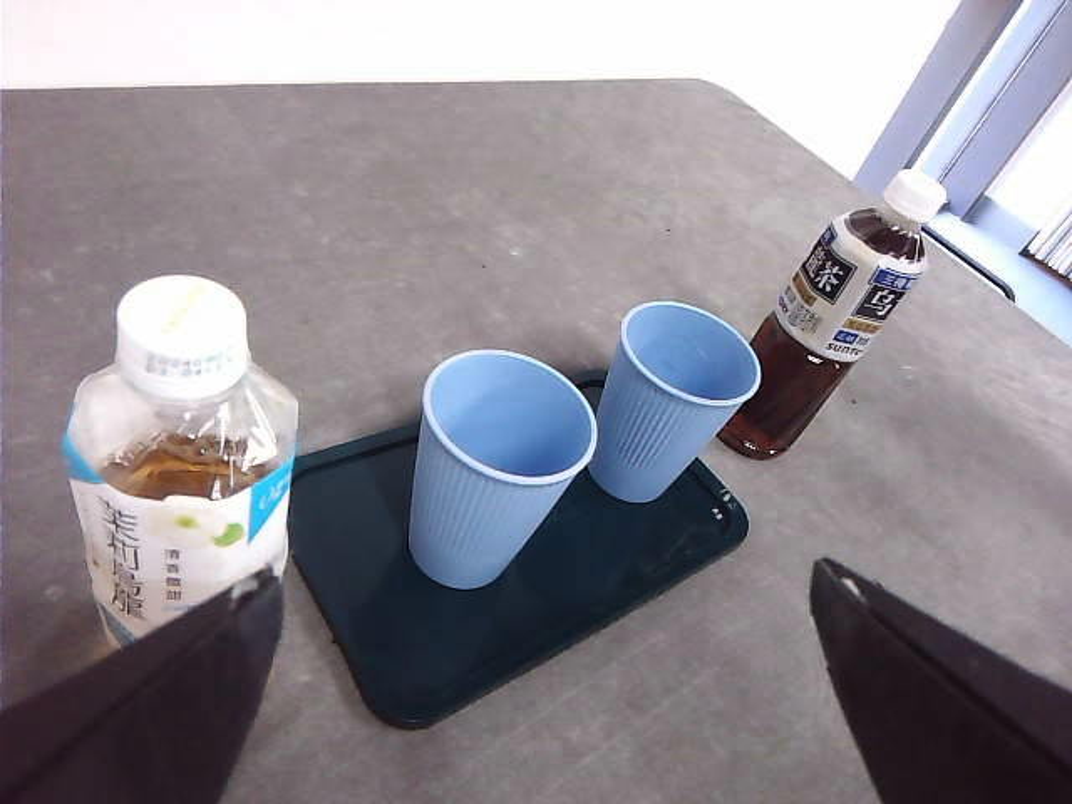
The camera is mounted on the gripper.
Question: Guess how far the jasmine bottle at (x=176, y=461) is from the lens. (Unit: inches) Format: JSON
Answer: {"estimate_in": 8.1}

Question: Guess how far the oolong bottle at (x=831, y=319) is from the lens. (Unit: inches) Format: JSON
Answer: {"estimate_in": 18.4}

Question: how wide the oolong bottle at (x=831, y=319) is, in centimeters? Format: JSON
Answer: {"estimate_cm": 6.5}

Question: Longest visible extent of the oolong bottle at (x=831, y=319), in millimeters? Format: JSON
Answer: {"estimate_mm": 215}

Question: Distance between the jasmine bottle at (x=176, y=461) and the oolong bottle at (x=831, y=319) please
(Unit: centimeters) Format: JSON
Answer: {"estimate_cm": 38.5}

